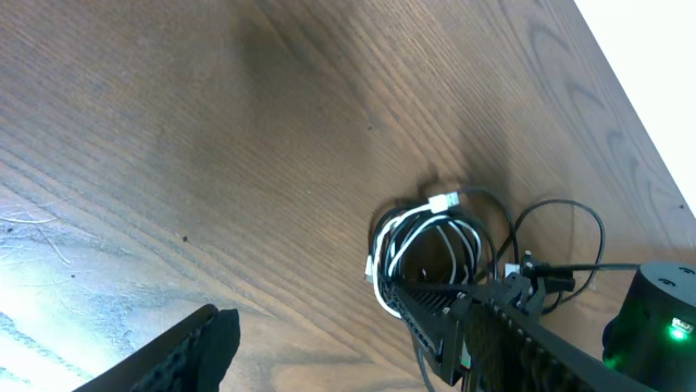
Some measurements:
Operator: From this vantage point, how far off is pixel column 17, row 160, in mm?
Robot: 192 millimeters
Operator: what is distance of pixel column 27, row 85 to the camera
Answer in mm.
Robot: 193 millimeters
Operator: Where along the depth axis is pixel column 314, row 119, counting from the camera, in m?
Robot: 0.284 meters
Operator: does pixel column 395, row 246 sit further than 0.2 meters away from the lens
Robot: yes
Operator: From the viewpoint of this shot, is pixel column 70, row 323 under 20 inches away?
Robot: yes
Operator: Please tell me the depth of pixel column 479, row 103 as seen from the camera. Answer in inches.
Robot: 15.1 inches
